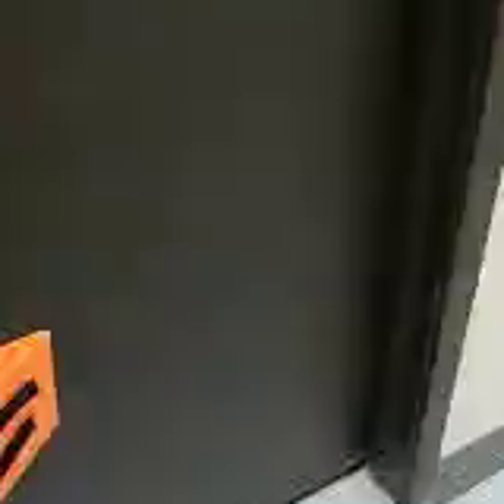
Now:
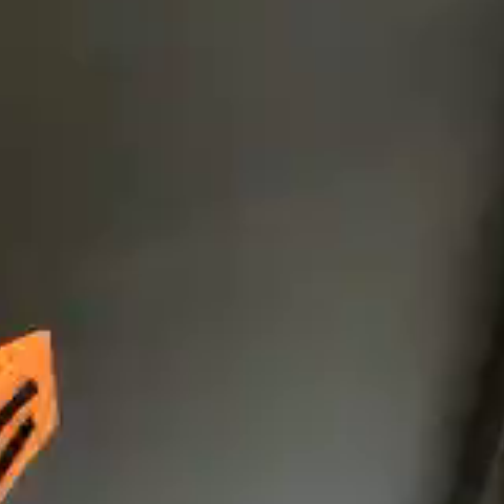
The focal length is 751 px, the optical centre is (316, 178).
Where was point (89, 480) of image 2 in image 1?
[56, 294]
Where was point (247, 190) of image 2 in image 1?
[166, 25]
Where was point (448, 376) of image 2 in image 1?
[352, 223]
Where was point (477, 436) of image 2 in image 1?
[385, 287]
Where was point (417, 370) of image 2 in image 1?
[324, 213]
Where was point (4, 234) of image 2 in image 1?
out of view
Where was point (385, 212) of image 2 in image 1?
[280, 56]
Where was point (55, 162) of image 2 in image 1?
out of view
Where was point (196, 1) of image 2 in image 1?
out of view
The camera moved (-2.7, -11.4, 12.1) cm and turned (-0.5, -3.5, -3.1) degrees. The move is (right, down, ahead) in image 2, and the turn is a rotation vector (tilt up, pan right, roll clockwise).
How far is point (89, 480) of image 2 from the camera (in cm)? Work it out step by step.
Same point in image 1: (56, 294)
Lens distortion: small
Corrected for the turn = (56, 294) rotated by (0.5, 3.5, 3.1) degrees = (101, 272)
Shift in y = 272 - 480 = -208 px
Pixels from centre = 272 - 178 = 94 px
Depth = (focal length * move down - pixels from centre * move ahead) / shift = (751 * (-11.4) - 94 * 12.1) / (-208) = (-8561.4 - 1137.4) / (-208) = -9698.8 / (-208) = 46.6 cm
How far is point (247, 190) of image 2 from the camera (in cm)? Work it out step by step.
Same point in image 1: (166, 25)
Lens distortion: small
Corrected for the turn = (166, 25) rotated by (0.5, 3.5, 3.1) degrees = (221, 13)
Shift in y = 13 - 190 = -177 px
Pixels from centre = 13 - 178 = -165 px
Depth = (focal length * move down - pixels from centre * move ahead) / shift = (751 * (-11.4) - (-165) * 12.1) / (-177) = (-8561.4 - (-1996.5)) / (-177) = -6564.9 / (-177) = 37.1 cm
